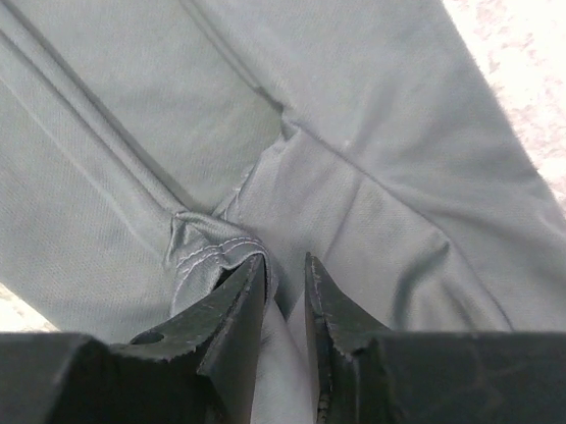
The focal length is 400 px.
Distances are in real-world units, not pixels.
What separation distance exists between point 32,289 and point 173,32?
0.136 meters

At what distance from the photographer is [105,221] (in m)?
0.187

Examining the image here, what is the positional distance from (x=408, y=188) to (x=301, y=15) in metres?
0.091

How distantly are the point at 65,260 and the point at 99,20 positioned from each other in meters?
0.107

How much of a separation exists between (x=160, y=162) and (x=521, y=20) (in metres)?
0.181

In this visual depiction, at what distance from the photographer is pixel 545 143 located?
0.652 feet

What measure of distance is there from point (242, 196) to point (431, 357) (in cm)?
14.6

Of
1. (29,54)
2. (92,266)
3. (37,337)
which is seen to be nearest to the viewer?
(37,337)

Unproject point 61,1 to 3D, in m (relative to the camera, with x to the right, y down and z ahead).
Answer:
(-0.091, -0.086, 0.167)

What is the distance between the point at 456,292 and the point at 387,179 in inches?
2.57

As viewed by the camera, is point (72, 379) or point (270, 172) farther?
point (270, 172)

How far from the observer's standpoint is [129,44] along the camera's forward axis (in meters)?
0.172

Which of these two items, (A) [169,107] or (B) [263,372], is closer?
(A) [169,107]

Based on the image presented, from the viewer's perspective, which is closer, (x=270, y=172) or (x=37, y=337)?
(x=37, y=337)

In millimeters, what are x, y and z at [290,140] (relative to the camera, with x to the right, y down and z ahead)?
(3, -31, 172)

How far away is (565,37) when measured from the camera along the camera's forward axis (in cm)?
18.7

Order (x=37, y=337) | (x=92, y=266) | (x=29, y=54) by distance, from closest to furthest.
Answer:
(x=37, y=337) → (x=29, y=54) → (x=92, y=266)

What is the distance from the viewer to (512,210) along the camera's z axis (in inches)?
7.18

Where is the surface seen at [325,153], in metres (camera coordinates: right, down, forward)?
(0.019, -0.026, 0.176)

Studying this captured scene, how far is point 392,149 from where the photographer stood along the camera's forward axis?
185 mm

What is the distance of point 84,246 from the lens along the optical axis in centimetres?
18.9

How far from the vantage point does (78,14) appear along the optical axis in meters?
0.169

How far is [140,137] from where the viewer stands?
182 mm
